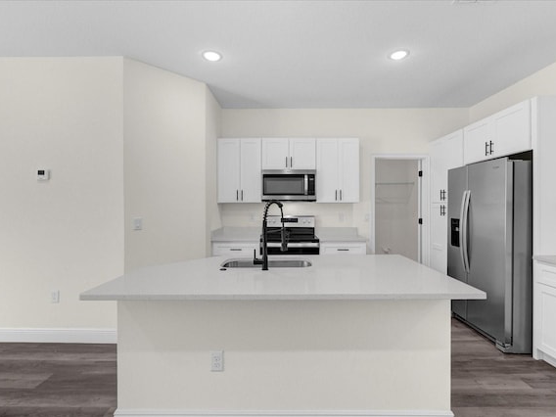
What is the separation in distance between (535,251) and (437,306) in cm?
155

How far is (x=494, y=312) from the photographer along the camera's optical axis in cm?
305

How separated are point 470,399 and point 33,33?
14.0ft

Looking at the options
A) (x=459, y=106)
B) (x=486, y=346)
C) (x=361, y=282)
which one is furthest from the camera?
(x=459, y=106)

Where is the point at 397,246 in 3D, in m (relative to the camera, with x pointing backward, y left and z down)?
(-5.61, -1.98, 0.62)

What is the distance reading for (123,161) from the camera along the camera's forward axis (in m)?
3.28

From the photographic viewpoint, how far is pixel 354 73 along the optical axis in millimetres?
3553

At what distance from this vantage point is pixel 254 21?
8.49ft

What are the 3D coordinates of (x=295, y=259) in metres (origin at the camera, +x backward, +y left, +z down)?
(-2.44, -0.12, 0.36)

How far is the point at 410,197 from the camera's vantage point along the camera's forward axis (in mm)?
5607

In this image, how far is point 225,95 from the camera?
14.0 ft

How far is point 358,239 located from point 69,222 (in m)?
3.14

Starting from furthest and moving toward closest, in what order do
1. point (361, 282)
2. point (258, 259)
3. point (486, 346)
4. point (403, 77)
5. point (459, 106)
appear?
1. point (459, 106)
2. point (403, 77)
3. point (486, 346)
4. point (258, 259)
5. point (361, 282)

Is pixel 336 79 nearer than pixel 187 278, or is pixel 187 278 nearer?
pixel 187 278

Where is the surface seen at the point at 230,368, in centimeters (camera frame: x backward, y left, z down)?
(-196, 27, 91)

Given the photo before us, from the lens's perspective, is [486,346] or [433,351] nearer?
[433,351]

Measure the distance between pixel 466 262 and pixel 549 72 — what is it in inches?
79.7

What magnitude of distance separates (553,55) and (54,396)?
4873 mm

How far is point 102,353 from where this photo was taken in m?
3.06

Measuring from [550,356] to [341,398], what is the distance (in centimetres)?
197

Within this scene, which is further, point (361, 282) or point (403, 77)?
point (403, 77)

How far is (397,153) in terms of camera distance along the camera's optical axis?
4773 mm

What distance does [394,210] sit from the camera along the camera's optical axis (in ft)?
18.5
